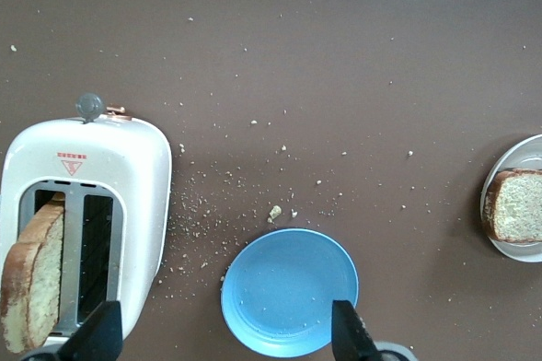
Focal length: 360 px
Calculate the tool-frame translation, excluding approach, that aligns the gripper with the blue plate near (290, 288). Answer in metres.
Right 0.068 m and down 0.137 m.
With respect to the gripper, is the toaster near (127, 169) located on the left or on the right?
Left.
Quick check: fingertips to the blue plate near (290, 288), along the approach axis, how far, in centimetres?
~34.7 cm.
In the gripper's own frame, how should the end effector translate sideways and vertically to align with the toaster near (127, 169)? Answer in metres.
Left 0.098 m and up 0.052 m.
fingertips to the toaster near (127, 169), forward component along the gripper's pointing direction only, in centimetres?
~15.2 cm.
